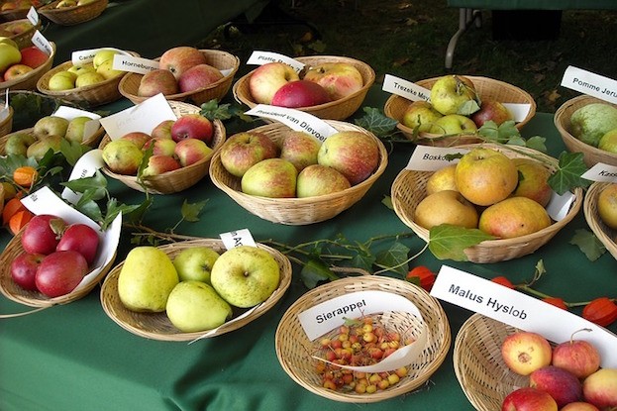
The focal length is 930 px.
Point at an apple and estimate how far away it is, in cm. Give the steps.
Location: (245, 275)
Endpoints: (210, 278), (279, 272)
Size in pixels = √((279 − 210)² + (278 − 272)²) = 69 px
Real size ≈ 8.0 cm
Distance = focal length × real size ÷ size in pixels = 930 × 8.0 ÷ 69 = 107.8 cm
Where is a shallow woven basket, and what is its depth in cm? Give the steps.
Location: (162, 322)
Endpoints: (105, 312), (289, 282)
Size in pixels = √((289 − 105)² + (312 − 282)²) = 186 px
Real size ≈ 21.7 cm
Distance = focal length × real size ÷ size in pixels = 930 × 21.7 ÷ 186 = 108.5 cm
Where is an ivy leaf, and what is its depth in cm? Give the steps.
Location: (454, 241)
Endpoints: (429, 244), (493, 237)
Size in pixels = √((493 − 429)² + (244 − 237)²) = 64 px
Real size ≈ 7.3 cm
Distance = focal length × real size ÷ size in pixels = 930 × 7.3 ÷ 64 = 106.1 cm
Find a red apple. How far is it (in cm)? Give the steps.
Location: (60, 272)
Endpoints: (38, 288), (84, 257)
Size in pixels = √((84 − 38)² + (288 − 257)²) = 55 px
Real size ≈ 6.8 cm
Distance = focal length × real size ÷ size in pixels = 930 × 6.8 ÷ 55 = 115.0 cm
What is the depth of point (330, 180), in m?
1.202
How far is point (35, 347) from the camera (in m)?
1.104
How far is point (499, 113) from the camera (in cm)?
134.8
